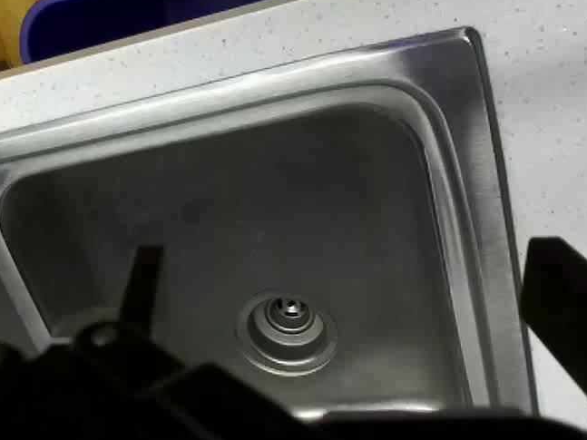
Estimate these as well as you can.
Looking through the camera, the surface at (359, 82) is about 18 inches away.
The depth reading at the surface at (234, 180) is 25 inches.
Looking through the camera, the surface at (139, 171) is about 26 inches away.
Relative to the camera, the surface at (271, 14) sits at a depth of 17 inches.
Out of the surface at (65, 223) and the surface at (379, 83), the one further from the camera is the surface at (65, 223).
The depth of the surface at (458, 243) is 20 inches.
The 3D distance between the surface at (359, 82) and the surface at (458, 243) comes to 6 inches.
